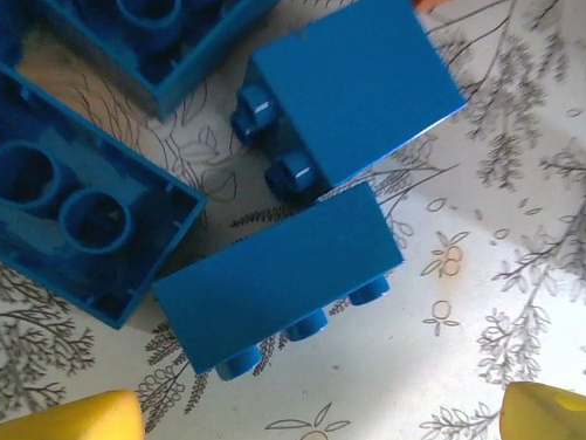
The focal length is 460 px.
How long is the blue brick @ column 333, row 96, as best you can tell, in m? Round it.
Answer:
0.05 meters
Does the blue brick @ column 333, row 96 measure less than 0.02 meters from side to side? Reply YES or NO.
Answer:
NO
